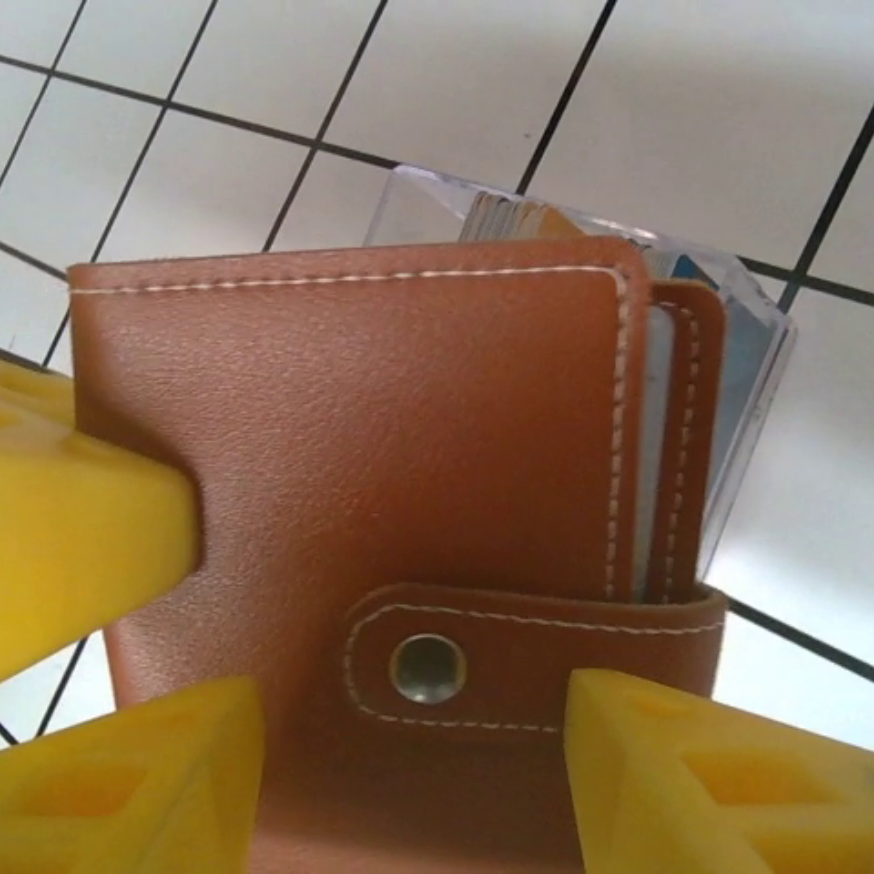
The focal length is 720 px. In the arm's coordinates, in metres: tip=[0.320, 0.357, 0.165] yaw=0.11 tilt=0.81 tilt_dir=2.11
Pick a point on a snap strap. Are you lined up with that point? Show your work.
Snap strap: pixel (432, 669)
Going straight down, the gripper lands at: (412, 710)
Offset right in the picture ≈ 0.004 m
Offset up in the picture ≈ 0.005 m
Picture right, in the arm's axes = (cos(yaw), sin(yaw)) = (cos(0.11), sin(0.11)) = (0.994, 0.110)
Picture up, in the arm's axes = (-sin(yaw), cos(yaw)) = (-0.110, 0.994)
Move = offset right × picture right + offset up × picture up = 0.004 × (0.994, 0.110) + 0.005 × (-0.110, 0.994) = (0.003, 0.005) m
Target = tip + move = (0.320, 0.357) + (0.003, 0.005) = (0.323, 0.362) m
Length of the move = √(0.003² + 0.005²) = 0.006 m
Lined up (within 0.02 m)? 0.006 < 0.02, so yes
